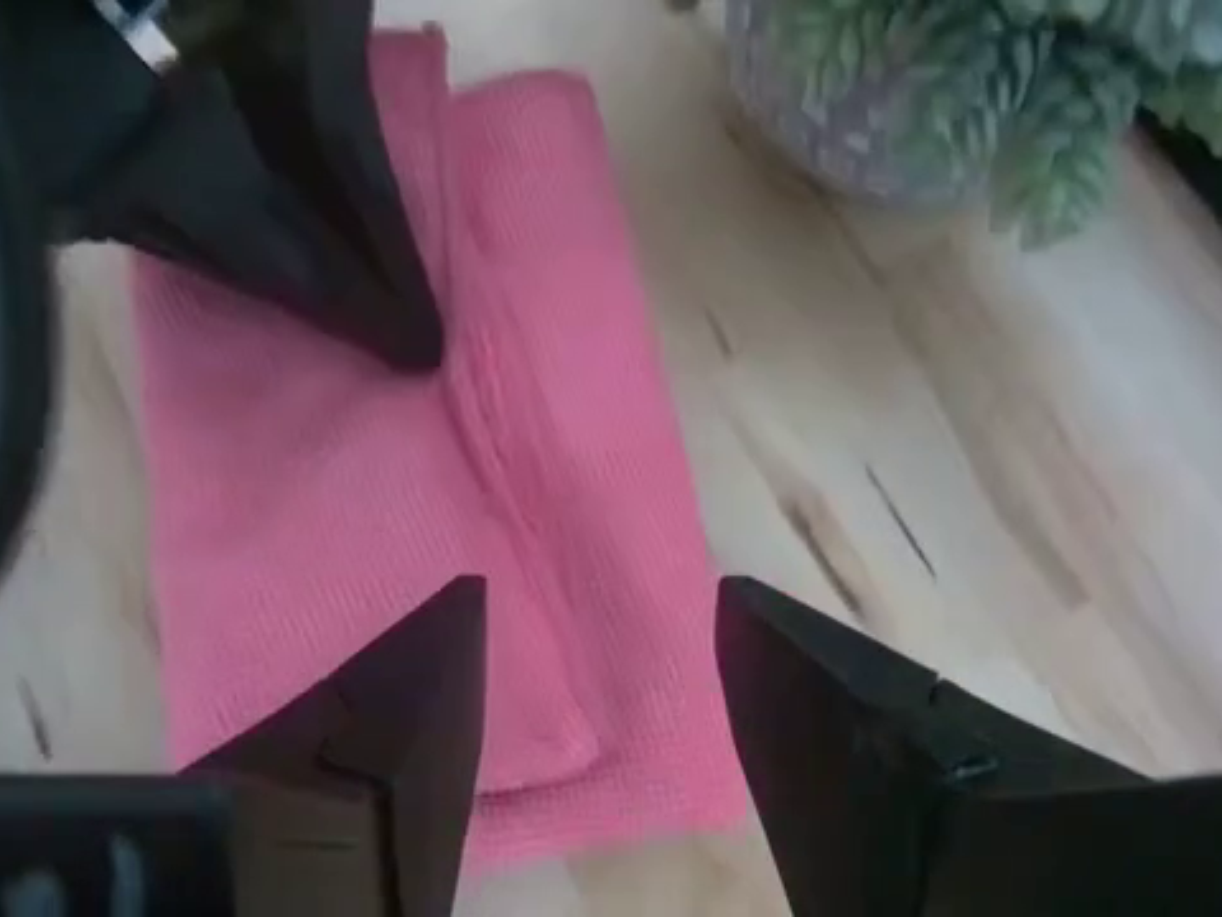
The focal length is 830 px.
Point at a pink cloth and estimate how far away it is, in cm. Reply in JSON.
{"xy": [360, 482], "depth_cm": 17.0}
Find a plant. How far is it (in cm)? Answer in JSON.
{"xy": [1034, 75], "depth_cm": 12.7}
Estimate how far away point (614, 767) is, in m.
0.16
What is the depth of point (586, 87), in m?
0.20
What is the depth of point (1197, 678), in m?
0.18
